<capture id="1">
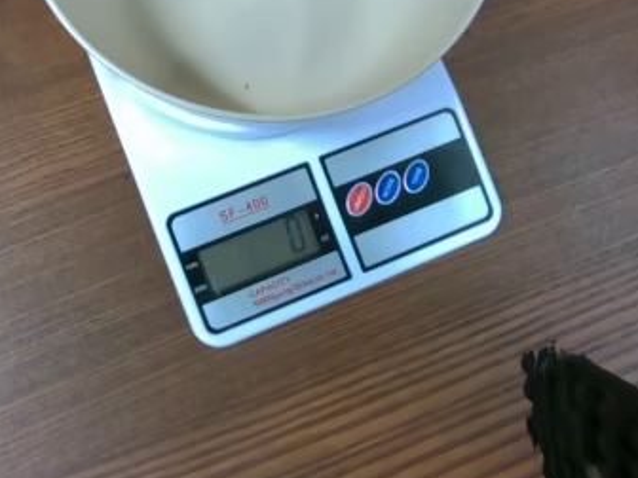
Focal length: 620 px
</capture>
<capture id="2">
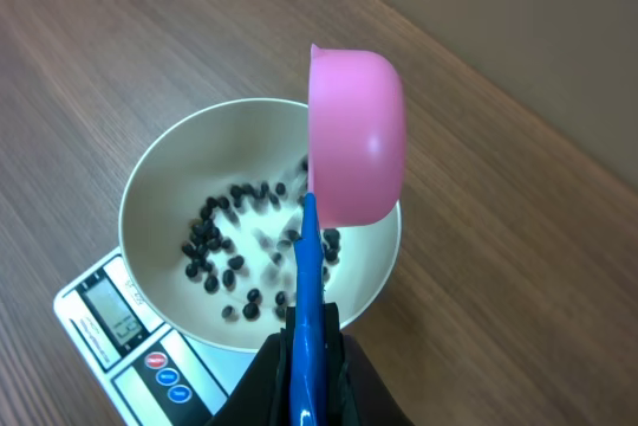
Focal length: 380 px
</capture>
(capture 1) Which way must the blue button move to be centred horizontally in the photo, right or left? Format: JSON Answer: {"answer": "left"}
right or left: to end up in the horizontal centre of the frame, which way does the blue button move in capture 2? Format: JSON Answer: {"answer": "right"}
